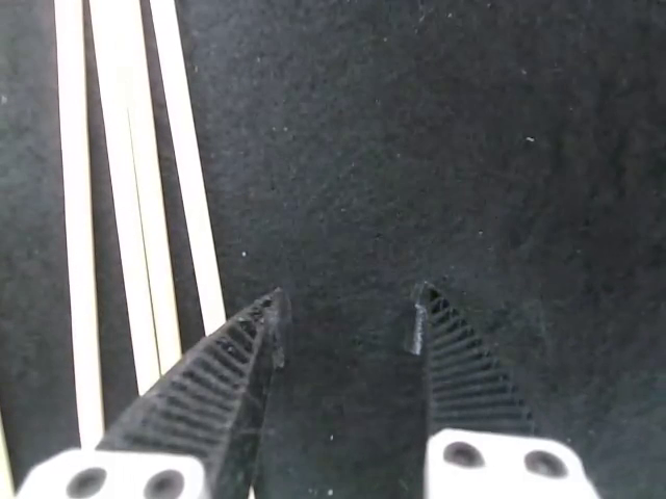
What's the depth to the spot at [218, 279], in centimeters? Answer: Maybe 13.4 cm.
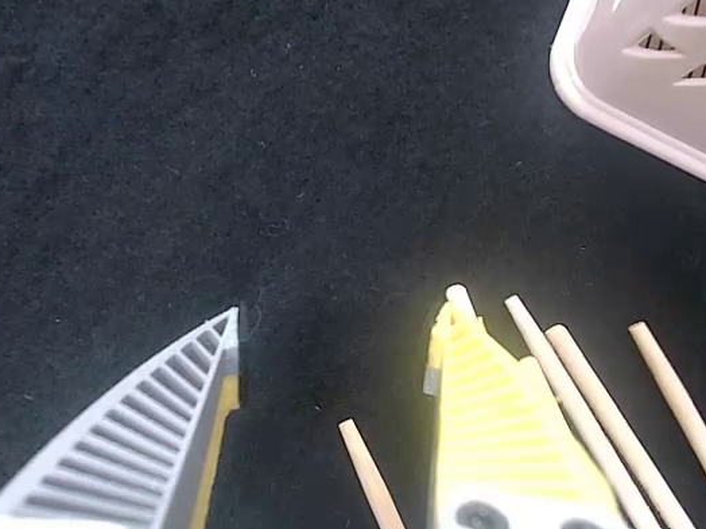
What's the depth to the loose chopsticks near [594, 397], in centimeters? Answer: Maybe 17.1 cm.
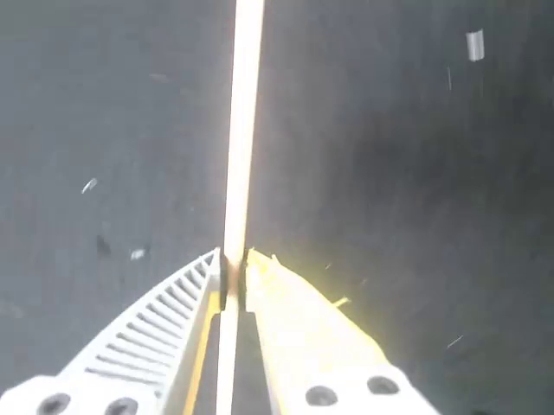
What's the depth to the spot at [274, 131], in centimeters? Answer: Maybe 19.8 cm.
